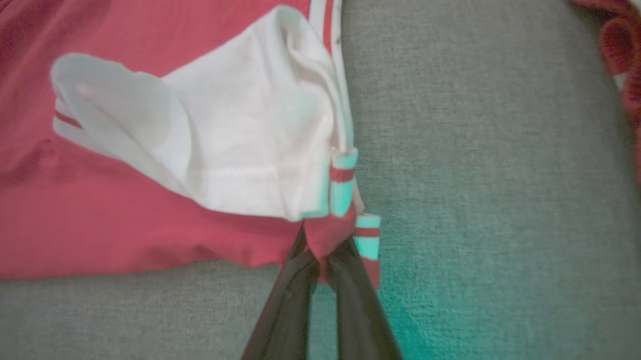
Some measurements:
Operator: Looking at this photo, what's the depth of the spot at column 56, row 26? Measure in inches. Reply in plain English.
Robot: The depth is 5.4 in.
Operator: i need the depth for the spot at column 99, row 291
Measure in inches. Reply in plain English.
Robot: Around 4.7 in.
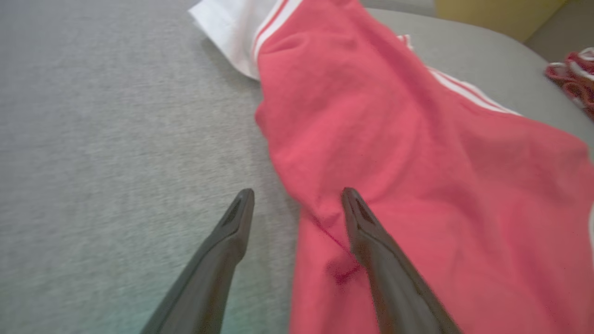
Operator: Looking at this photo, what's the depth of the spot at column 117, row 172? Measure in inches. Reply in plain English.
Robot: The depth is 4.3 in.
Operator: i need the depth for the spot at column 151, row 82
Measure in inches. Reply in plain English.
Robot: Around 5.6 in.
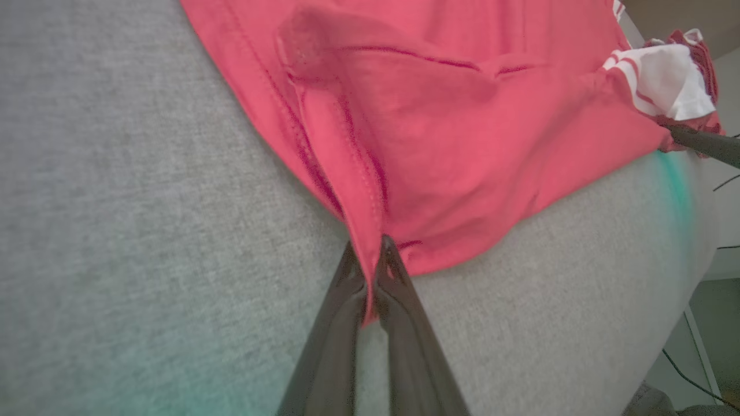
Operator: Looking at this photo, what's the depth of the spot at column 245, row 331? Measure in inches. Reply in plain English.
Robot: The depth is 3.5 in.
Operator: i need the depth for the spot at column 265, row 393
Measure in inches. Reply in plain English.
Robot: Around 3.5 in.
